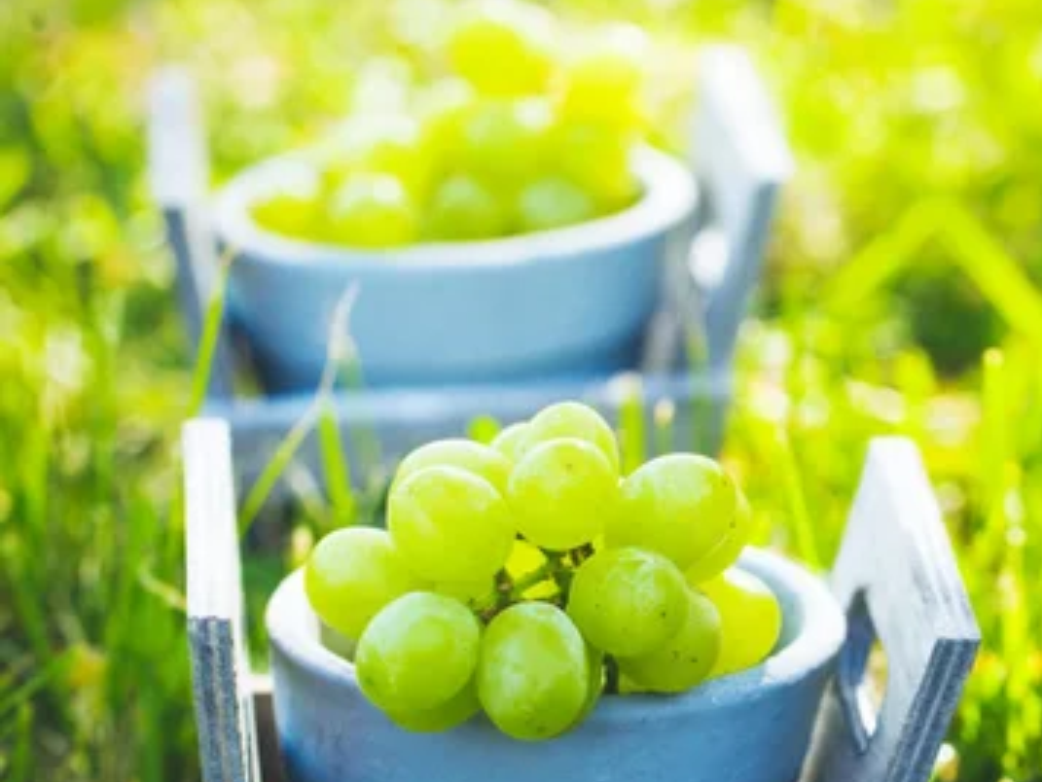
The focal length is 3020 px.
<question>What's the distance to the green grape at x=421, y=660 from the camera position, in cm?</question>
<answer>50.4cm.</answer>
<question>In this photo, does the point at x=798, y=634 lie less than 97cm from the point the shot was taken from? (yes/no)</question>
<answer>Yes.</answer>
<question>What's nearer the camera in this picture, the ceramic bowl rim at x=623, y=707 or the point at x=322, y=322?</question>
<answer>The ceramic bowl rim at x=623, y=707.</answer>
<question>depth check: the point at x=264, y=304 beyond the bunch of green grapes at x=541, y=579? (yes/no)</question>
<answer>Yes.</answer>
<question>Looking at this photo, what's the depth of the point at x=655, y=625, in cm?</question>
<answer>51.3cm.</answer>
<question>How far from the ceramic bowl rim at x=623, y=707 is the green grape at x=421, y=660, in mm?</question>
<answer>41mm.</answer>
